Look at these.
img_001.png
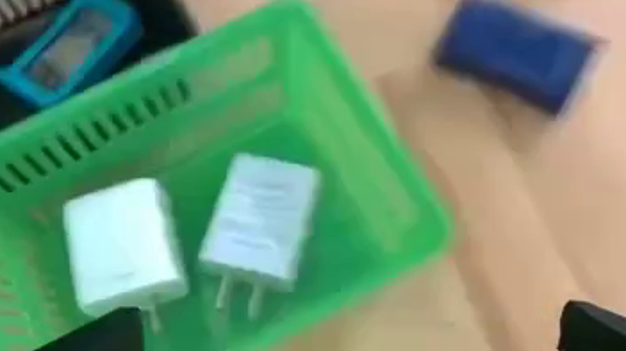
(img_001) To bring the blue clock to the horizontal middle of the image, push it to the right.
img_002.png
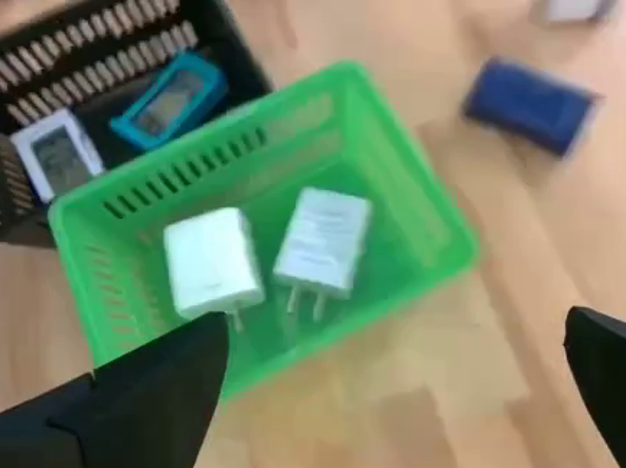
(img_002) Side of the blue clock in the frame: left.
